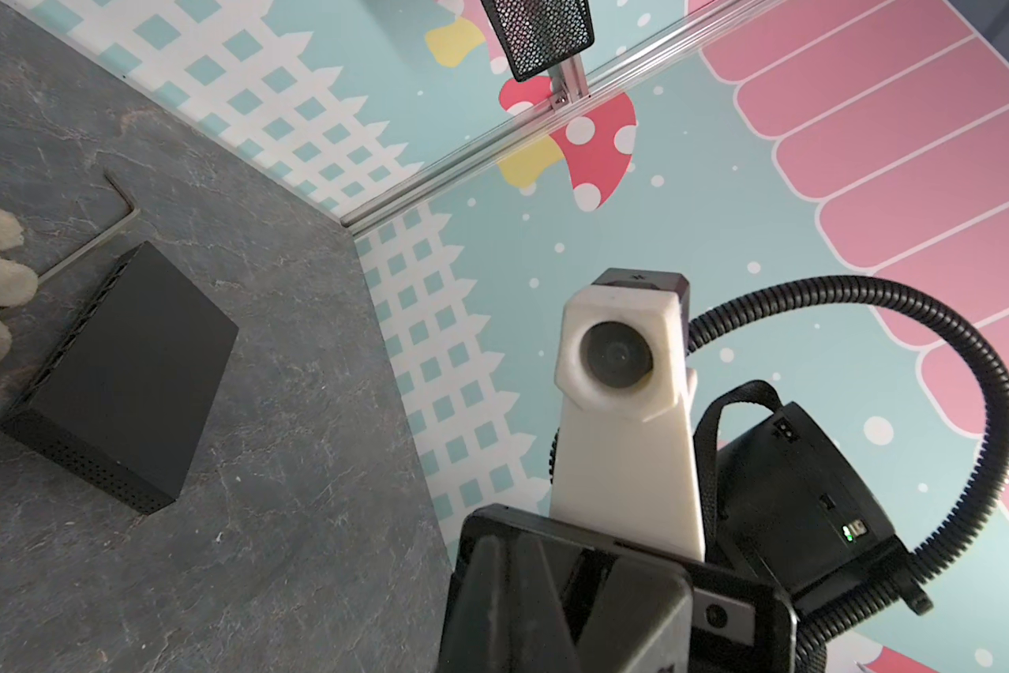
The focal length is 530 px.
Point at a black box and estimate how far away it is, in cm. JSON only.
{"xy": [110, 411], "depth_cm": 31.9}
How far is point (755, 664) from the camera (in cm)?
14.7
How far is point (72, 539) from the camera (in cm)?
29.4
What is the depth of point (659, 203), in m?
0.786
